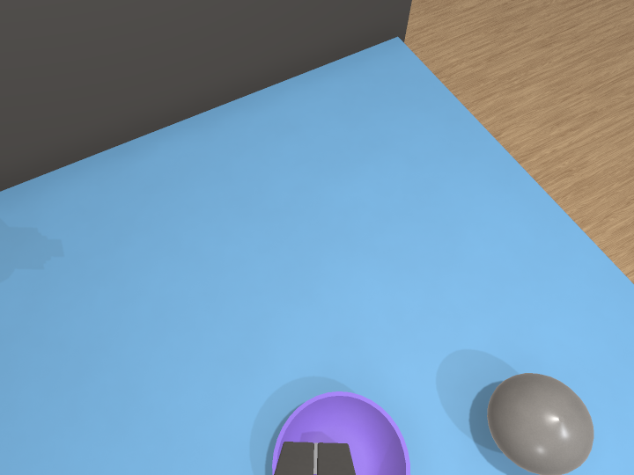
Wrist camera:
> If I drew a straight line from the spot at pixel (416, 328) to the spot at pixel (257, 175), how long would it be? I need it in meters. No need to be exact.
Roughly 0.22 m.
> How far off is the spot at pixel (254, 58) from whoever took this picture? I need it in meters. No need to be exact.
Its depth is about 0.44 m.
> Camera-to-bowl at (350, 427) range? I need it in meters. No need to be exact.
Depth: 0.31 m.
> How far off is the bowl at (350, 427) from the ball at (540, 424)? I need it in meters. No need to be exact.
It comes to 0.13 m.
> how far away is the spot at pixel (254, 58) from the spot at pixel (610, 40)
I need it in meters. No need to be exact.
Estimated: 1.81 m.
> Is the ball at (540, 424) or the spot at pixel (416, 328) the nearer one?
The ball at (540, 424) is nearer.
